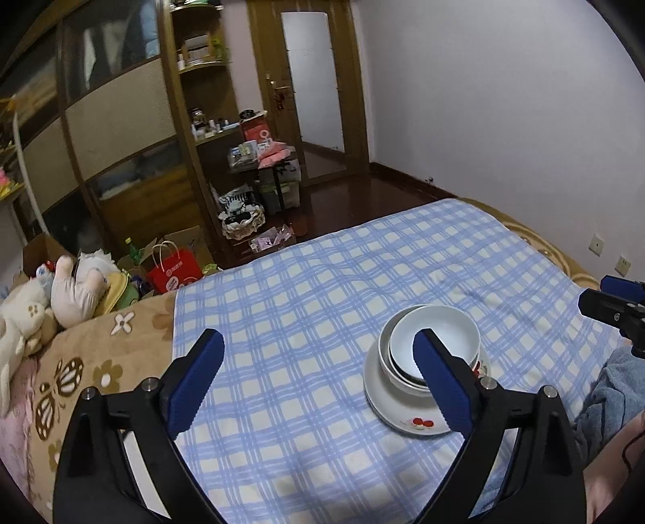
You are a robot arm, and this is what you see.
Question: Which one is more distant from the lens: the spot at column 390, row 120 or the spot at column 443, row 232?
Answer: the spot at column 390, row 120

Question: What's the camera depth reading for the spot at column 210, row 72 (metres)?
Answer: 1.036 m

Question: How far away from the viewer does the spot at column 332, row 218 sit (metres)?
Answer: 1.674 m

